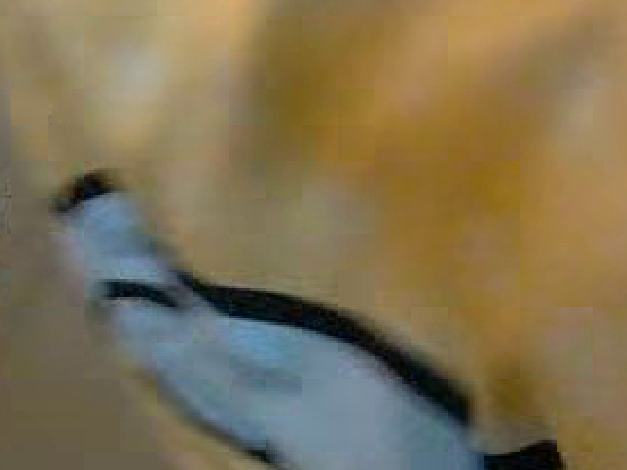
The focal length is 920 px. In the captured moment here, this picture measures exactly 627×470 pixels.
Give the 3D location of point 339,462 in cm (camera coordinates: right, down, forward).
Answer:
(0.4, 3.7, 15.8)

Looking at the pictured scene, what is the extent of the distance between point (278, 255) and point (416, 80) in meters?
0.04

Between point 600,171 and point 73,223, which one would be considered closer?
point 600,171

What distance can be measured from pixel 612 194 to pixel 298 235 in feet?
0.20

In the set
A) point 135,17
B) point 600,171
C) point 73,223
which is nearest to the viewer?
point 600,171

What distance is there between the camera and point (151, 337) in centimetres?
22.5

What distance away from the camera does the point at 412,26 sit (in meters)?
0.11

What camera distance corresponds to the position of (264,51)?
122mm

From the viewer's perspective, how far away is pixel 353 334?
13.6cm

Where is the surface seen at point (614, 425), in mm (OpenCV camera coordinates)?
(26, 17, 87)

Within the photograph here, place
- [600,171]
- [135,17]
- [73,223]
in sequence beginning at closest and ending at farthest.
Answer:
[600,171]
[135,17]
[73,223]

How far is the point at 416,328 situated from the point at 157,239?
6.8cm

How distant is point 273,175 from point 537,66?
0.167 ft

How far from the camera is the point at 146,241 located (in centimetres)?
18.4

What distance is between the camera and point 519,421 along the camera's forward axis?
106mm

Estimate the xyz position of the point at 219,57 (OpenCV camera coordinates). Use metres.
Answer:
(-0.014, -0.027, 0.136)

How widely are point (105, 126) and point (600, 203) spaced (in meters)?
0.11

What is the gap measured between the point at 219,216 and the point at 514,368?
62 mm

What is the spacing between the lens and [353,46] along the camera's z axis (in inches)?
4.47

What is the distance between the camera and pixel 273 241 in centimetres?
14.1

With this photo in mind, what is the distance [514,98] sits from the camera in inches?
3.68
